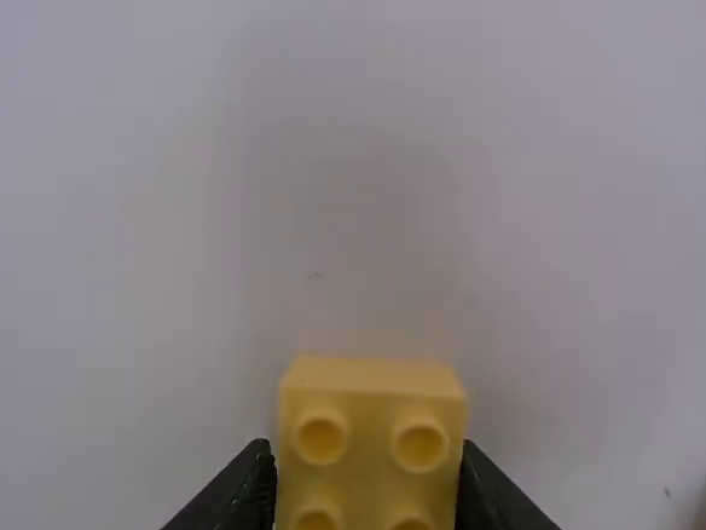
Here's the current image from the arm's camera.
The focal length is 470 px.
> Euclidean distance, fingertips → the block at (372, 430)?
2.0 cm
